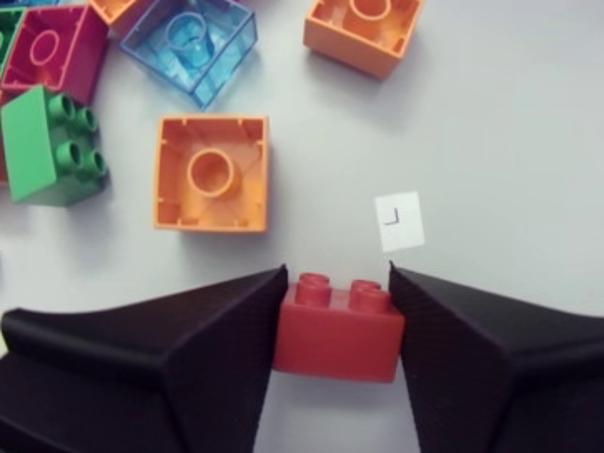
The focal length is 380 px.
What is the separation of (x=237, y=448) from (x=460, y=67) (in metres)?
0.140

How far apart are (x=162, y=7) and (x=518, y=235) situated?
149 millimetres

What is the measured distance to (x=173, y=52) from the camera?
103 millimetres

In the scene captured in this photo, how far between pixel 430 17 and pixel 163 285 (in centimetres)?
13.8

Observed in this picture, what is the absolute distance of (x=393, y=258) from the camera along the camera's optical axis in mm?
124

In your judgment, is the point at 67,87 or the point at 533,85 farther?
the point at 533,85

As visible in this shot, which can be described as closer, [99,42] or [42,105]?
[42,105]

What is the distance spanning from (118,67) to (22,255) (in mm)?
82

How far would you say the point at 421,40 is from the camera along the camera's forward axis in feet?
0.402

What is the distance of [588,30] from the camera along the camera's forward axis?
4.93 inches

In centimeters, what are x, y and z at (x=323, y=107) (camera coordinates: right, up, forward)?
(0.7, 4.0, 12.2)

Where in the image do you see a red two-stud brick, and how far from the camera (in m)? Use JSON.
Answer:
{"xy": [340, 345], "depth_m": 0.096}

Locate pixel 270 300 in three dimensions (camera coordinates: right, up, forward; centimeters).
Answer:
(-0.8, -1.9, 9.5)

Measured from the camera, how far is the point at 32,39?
102 millimetres

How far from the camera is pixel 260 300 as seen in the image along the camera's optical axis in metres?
0.085

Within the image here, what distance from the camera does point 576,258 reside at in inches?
5.00

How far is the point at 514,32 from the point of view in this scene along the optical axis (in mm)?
124
